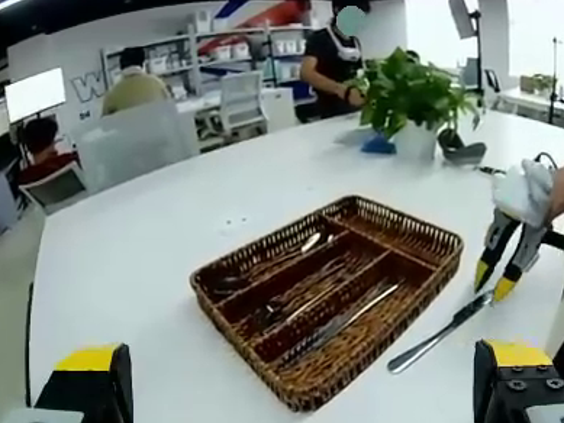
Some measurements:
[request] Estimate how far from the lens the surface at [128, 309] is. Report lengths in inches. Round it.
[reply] approximately 17 in
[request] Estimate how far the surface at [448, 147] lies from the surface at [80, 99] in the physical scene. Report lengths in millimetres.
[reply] approximately 4900 mm
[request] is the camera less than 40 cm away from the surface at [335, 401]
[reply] yes
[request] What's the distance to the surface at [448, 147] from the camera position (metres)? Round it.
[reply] approximately 0.82 m
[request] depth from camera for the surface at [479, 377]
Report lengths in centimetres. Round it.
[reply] approximately 8 cm
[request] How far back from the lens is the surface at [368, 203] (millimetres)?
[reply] approximately 567 mm
